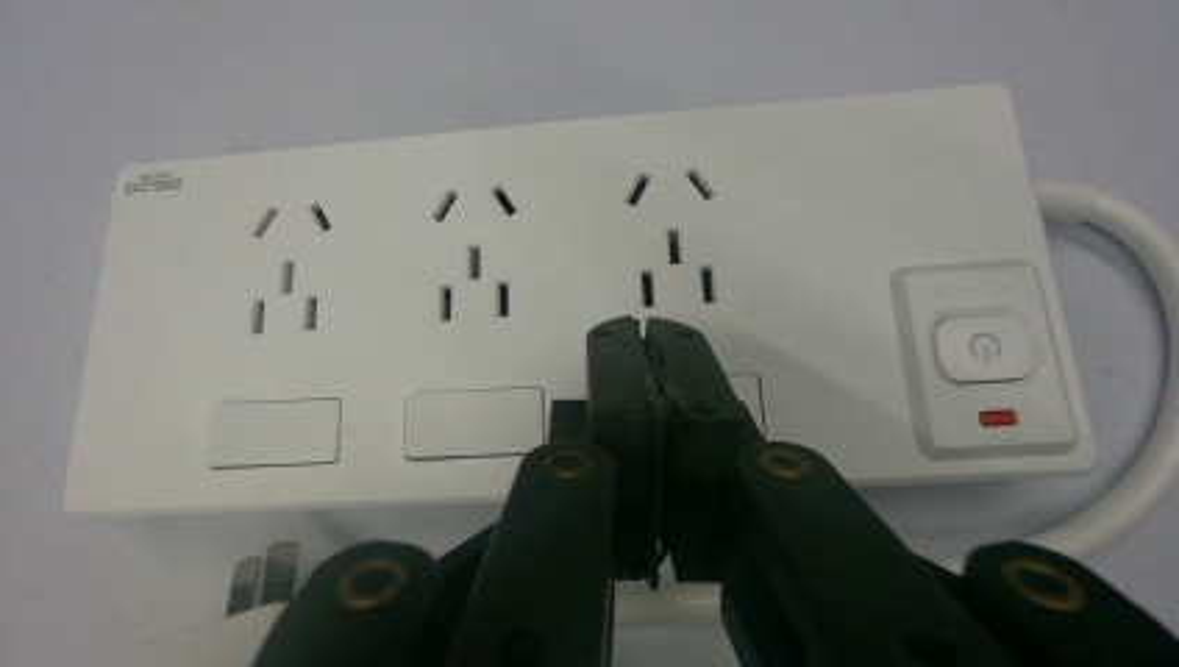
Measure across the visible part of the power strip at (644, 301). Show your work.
Physical size ≈ 21.3 cm
Opposite edges: (92, 331), (1055, 279)
Apparent size = √((1055 − 92)² + (331 − 279)²) = 964 px
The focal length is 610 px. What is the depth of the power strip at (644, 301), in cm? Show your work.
Depth = focal length × physical size / apparent size = 610 × 21.3 / 964 = 13.5 cm
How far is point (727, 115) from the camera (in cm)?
13.8
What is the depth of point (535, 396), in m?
0.13
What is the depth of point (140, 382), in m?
0.14
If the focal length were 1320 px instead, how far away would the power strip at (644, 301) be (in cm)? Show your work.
Depth = focal length × physical size / apparent size = 1320 × 21.3 / 964 = 29.2 cm
